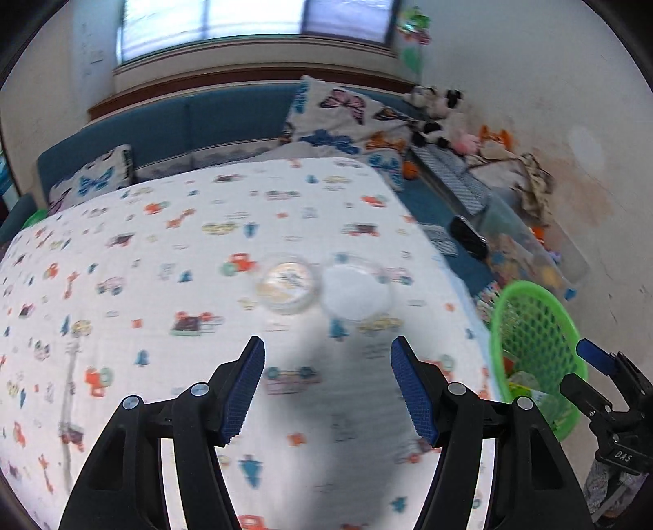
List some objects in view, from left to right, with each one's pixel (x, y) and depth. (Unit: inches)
blue sofa: [166, 129], 32.4 in
clear round plastic container: [285, 284], 10.7 in
white butterfly pillow: [336, 120], 36.1 in
clear round plastic container: [355, 289], 11.3 in
orange ball: [410, 169], 42.5 in
stuffed animal toy: [503, 137], 30.5 in
beige cloth: [509, 174], 28.8 in
clear plastic storage box: [516, 253], 24.9 in

